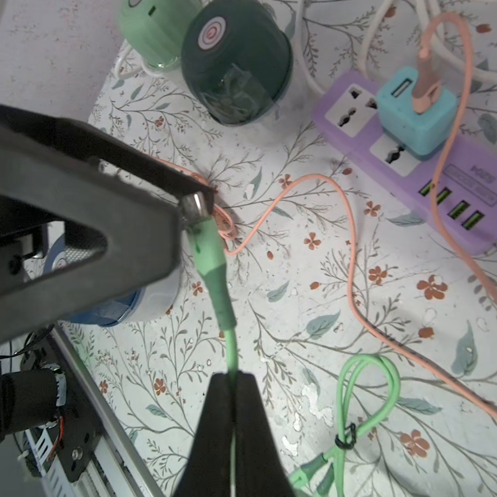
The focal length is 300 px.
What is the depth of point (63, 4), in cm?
51.7
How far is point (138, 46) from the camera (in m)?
0.33
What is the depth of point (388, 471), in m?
0.20
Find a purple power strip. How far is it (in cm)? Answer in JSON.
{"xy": [485, 183], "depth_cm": 18.7}
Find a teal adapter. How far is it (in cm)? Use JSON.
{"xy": [419, 132], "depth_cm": 17.8}
